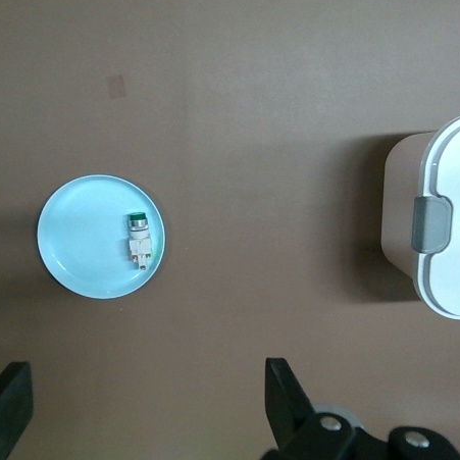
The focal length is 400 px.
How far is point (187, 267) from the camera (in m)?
0.601
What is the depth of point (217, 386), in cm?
63.8
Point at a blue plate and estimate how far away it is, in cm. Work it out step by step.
Position in the image: (83, 233)
Endpoints: (56, 191), (146, 281)
Span in the image = sqrt((146 - 56)**2 + (281 - 191)**2) = 127 px
Real span ~ 18.5 cm
Distance from the camera = focal length * real span / span in the image = 400 * 18.5 / 127 = 58.3 cm
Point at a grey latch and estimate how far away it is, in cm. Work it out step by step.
Position in the image: (431, 215)
Endpoints: (430, 253), (433, 197)
Span in the image = sqrt((433 - 430)**2 + (253 - 197)**2) = 56 px
Real span ~ 6.3 cm
Distance from the camera = focal length * real span / span in the image = 400 * 6.3 / 56 = 45.0 cm
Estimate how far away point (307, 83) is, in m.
0.551
